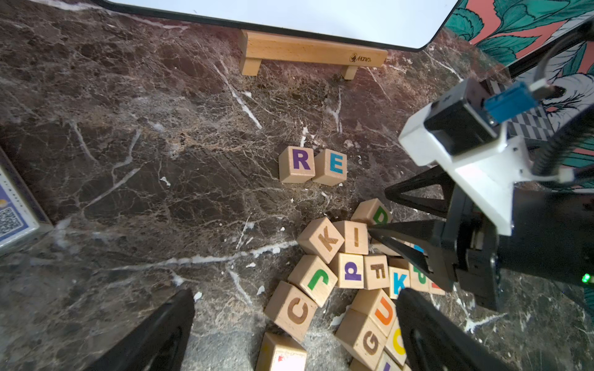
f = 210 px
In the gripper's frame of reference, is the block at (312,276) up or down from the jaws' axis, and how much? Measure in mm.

down: 67 millimetres

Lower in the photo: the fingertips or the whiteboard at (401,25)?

the fingertips

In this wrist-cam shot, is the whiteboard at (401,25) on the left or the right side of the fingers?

right

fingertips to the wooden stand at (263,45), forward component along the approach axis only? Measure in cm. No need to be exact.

roughly 17 centimetres

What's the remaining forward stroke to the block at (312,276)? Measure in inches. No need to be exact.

roughly 3 inches

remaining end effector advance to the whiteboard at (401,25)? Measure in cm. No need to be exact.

roughly 27 centimetres

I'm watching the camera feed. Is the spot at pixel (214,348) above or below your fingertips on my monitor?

below

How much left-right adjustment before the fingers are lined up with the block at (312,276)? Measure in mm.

right: 18 millimetres

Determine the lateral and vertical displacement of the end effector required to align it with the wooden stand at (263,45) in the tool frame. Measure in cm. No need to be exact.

left: 3 centimetres / up: 11 centimetres

